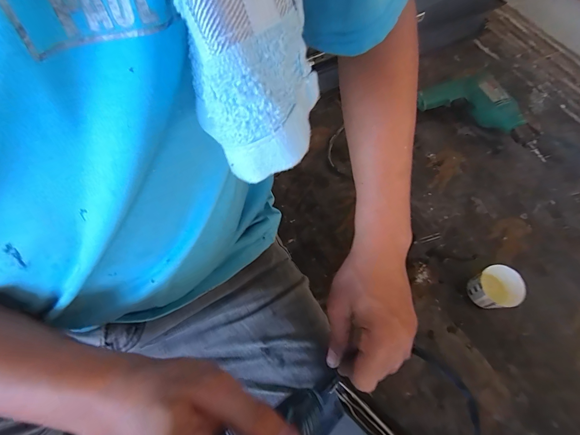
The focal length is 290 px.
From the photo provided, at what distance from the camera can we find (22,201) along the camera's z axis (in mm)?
167

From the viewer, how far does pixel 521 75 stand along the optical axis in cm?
66.5

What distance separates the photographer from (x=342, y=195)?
546 mm

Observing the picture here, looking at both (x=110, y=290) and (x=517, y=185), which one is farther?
(x=517, y=185)

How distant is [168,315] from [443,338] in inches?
15.32

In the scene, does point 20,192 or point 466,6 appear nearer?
point 20,192

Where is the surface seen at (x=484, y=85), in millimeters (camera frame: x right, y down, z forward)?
(388, -264, 581)

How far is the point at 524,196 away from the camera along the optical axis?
0.53 meters

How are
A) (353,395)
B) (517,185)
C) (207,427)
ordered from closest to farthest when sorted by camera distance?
1. (207,427)
2. (353,395)
3. (517,185)

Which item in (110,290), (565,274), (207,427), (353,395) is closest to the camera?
(207,427)

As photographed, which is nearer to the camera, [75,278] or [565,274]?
[75,278]

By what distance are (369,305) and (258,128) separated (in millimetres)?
181

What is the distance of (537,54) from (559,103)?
158 millimetres

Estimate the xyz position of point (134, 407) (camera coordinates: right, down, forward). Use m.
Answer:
(-0.090, 0.110, 0.168)

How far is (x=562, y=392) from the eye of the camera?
40.2 centimetres

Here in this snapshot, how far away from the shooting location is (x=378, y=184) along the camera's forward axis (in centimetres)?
26.5

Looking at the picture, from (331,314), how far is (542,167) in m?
0.56

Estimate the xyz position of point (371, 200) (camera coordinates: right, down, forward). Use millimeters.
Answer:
(74, -15, 265)

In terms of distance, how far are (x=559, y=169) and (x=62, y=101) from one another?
750 millimetres

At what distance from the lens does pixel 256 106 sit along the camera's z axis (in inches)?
4.61

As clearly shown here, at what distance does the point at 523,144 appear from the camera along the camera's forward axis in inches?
21.75

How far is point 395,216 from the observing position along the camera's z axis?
0.875 feet

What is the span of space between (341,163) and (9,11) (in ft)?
1.67
